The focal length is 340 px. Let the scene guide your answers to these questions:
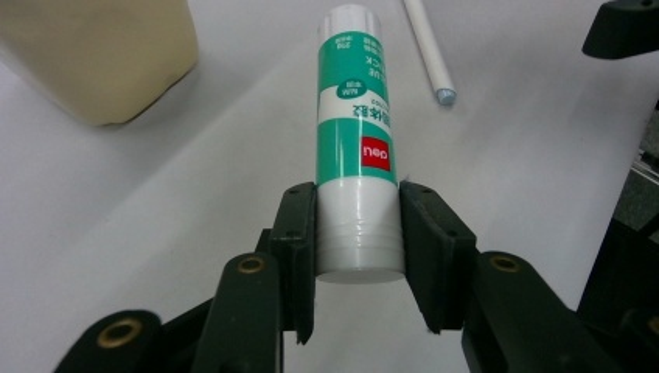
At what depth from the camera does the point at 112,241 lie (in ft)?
0.554

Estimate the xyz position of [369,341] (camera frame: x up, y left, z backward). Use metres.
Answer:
(-0.075, -0.020, -0.162)

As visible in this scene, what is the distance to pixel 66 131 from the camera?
191mm

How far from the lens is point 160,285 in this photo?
0.534ft

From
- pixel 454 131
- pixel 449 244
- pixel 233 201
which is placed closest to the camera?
pixel 449 244

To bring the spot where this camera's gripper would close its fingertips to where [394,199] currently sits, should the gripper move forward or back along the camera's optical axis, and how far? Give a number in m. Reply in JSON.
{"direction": "back", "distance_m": 0.027}

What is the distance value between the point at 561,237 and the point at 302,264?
191 millimetres

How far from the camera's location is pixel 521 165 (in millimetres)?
213

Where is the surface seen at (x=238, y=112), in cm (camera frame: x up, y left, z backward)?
(4.5, 5.5, -20.8)

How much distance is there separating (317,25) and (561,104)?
184mm

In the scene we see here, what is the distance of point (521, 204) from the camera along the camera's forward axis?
20.2 cm

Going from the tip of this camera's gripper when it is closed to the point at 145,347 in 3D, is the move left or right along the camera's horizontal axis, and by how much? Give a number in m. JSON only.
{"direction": "left", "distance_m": 0.039}

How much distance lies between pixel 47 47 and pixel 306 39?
151 millimetres

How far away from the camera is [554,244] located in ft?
0.634

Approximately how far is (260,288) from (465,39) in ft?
0.856

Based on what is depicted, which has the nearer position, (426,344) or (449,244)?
(449,244)

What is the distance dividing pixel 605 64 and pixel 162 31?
313 millimetres

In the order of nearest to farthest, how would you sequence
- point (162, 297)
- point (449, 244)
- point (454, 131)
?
point (449, 244) → point (162, 297) → point (454, 131)

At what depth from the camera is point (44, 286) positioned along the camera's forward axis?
15.7 centimetres

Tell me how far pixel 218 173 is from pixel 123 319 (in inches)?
5.50

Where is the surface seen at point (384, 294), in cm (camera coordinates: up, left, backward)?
(-5.6, -2.9, -17.2)

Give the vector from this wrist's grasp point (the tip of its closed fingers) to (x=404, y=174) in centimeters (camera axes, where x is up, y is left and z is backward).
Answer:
(1.3, -3.5, -8.9)

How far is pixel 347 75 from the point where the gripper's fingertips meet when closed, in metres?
0.042

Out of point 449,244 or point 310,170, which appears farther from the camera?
point 310,170

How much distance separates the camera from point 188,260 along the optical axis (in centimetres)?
16.9

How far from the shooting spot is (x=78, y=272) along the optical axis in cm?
16.1
